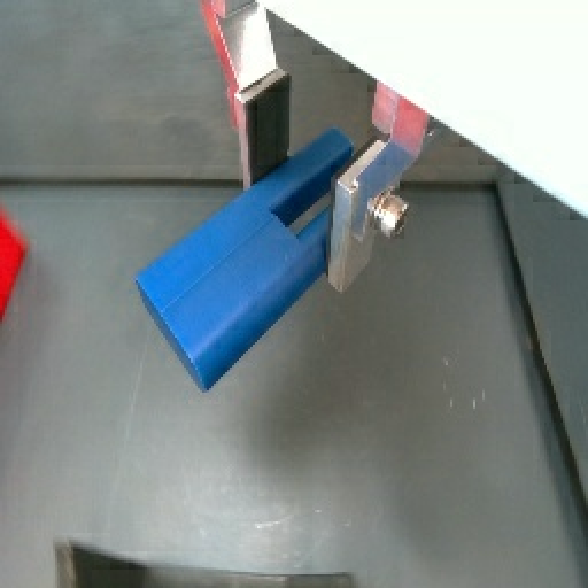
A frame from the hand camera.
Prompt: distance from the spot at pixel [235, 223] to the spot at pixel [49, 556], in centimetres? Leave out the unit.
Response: 17.5

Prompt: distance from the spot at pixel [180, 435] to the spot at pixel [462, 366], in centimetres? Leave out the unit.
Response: 17.5

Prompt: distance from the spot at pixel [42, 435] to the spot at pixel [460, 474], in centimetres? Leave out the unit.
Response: 24.6

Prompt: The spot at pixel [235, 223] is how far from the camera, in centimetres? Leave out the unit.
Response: 13.1

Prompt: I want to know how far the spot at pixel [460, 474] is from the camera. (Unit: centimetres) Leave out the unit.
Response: 19.5

